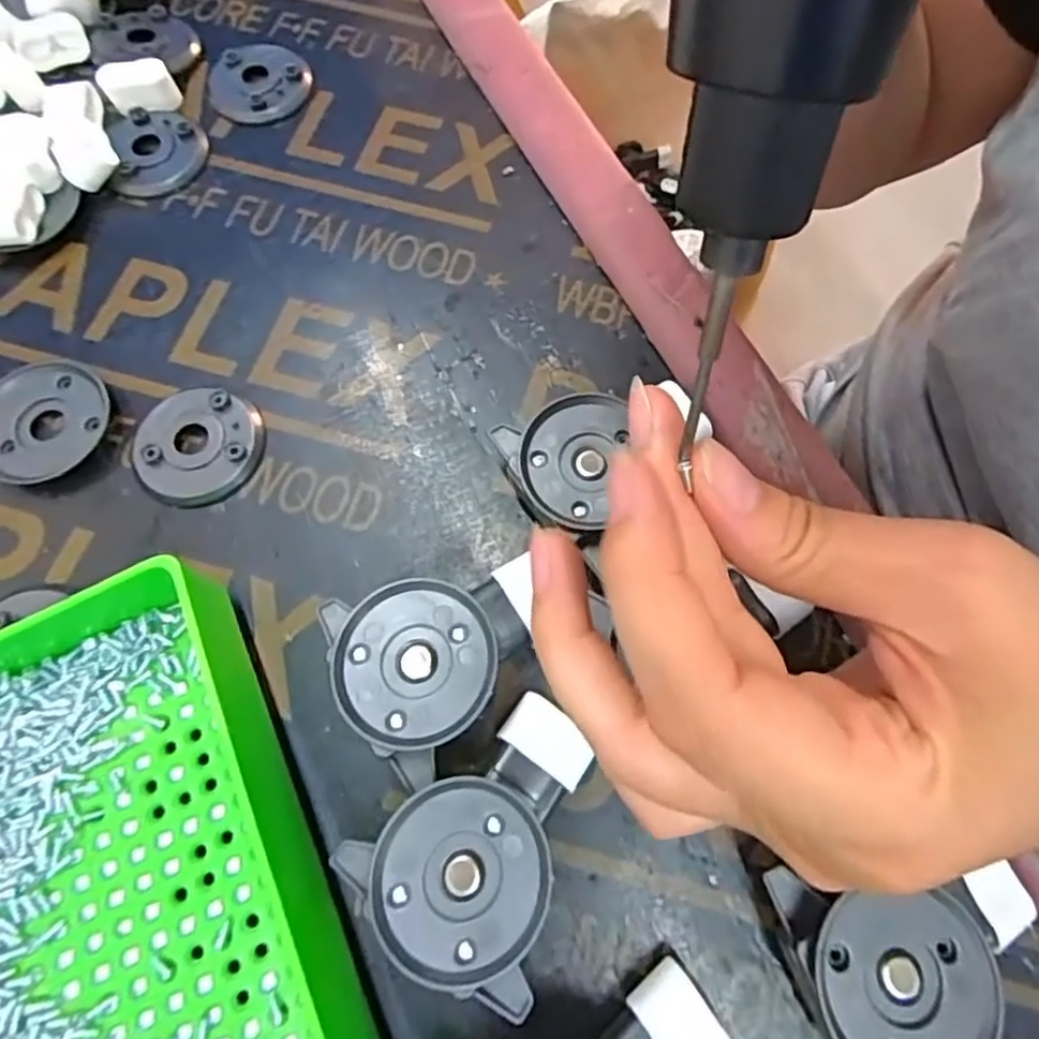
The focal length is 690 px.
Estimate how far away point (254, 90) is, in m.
0.287
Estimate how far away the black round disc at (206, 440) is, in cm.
23.0
